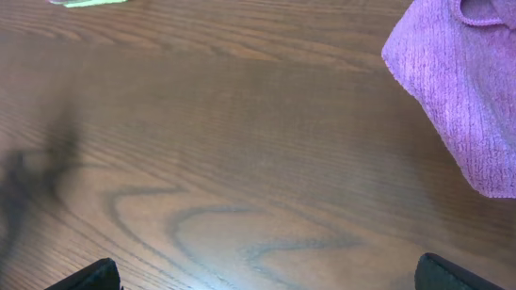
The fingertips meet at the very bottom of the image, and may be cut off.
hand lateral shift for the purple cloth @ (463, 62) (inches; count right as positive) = 6.5
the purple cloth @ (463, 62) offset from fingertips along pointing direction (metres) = 0.189
